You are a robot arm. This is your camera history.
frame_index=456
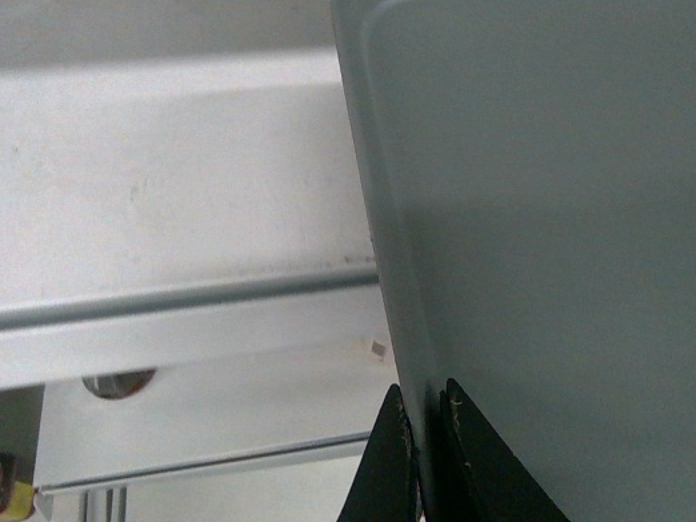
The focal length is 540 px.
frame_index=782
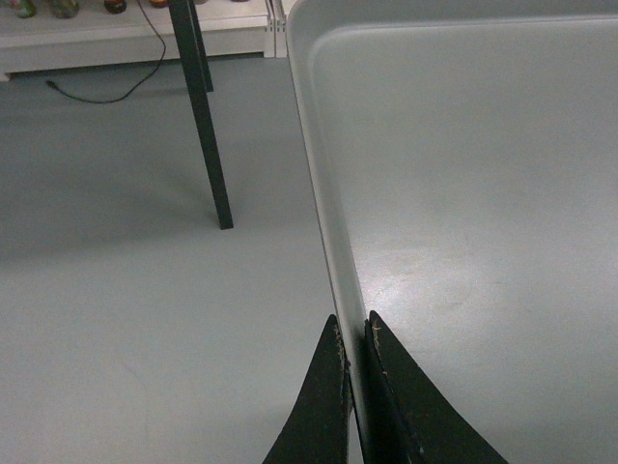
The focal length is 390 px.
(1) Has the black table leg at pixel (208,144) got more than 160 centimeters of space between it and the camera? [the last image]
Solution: no
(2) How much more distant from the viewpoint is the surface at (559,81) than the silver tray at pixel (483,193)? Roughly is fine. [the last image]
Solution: 3 centimeters
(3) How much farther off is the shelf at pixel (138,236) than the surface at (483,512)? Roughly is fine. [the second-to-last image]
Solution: 15 centimeters
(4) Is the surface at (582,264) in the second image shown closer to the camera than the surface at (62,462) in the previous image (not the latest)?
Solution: yes
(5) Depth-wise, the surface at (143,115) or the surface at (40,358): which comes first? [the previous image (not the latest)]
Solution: the surface at (40,358)
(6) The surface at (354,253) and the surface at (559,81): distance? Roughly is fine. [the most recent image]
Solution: 12 centimeters
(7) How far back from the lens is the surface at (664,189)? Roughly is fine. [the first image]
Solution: 13 centimeters
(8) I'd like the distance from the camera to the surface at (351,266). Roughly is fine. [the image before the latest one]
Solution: 21 centimeters
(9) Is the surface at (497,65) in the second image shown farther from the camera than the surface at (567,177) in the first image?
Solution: yes
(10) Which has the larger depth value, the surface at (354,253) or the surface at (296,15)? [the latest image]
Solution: the surface at (296,15)
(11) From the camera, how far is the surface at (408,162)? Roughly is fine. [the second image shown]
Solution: 13 centimeters
